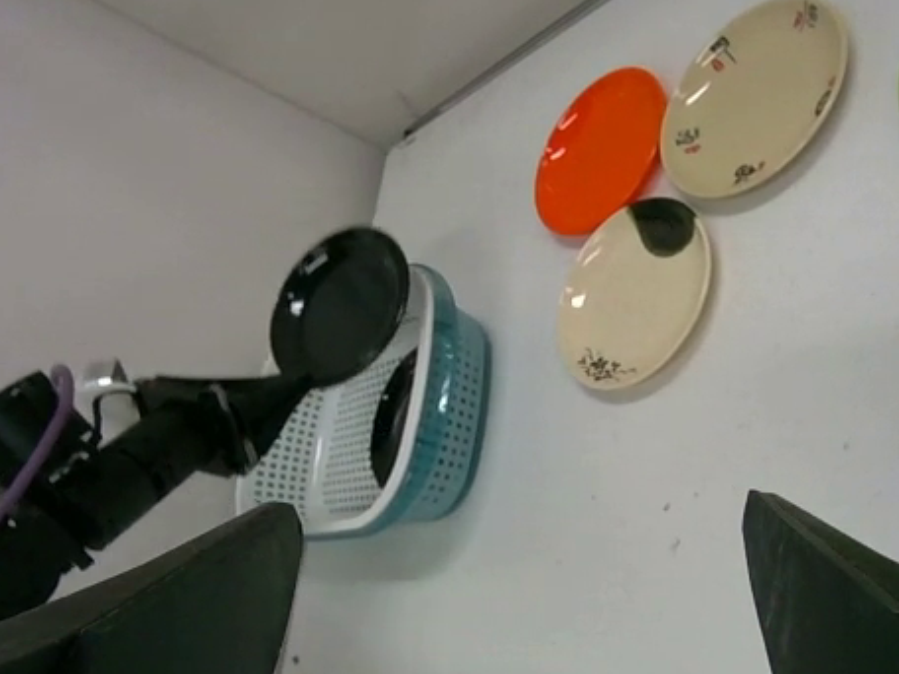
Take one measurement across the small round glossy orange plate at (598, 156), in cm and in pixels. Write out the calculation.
Physical size ≈ 14.8 cm
Edge pixels: (560, 234), (642, 70)
Size in the image = √((642 − 560)² + (234 − 70)²) = 183 px
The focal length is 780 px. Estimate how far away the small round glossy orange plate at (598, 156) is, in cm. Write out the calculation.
Depth = focal length × physical size ÷ size in the image = 780 × 14.8 ÷ 183 = 63.1 cm
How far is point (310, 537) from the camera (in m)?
0.688
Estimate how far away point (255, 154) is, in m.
0.960
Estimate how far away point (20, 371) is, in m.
0.760
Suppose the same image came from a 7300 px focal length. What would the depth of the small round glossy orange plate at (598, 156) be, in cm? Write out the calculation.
Depth = focal length × physical size ÷ size in the image = 7300 × 14.8 ÷ 183 = 590.4 cm
